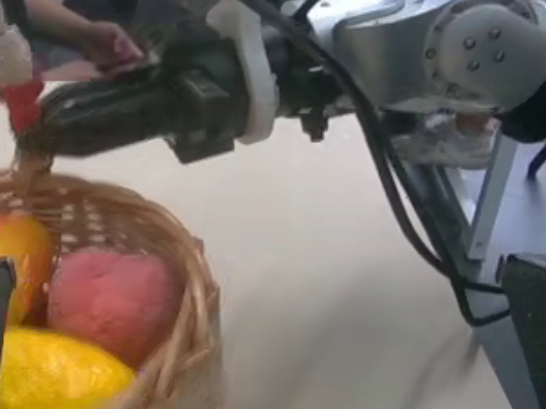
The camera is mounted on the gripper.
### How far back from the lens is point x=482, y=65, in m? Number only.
0.338

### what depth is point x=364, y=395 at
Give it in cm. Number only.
35.7

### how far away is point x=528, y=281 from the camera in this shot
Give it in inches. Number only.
4.0

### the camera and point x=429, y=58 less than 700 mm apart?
yes

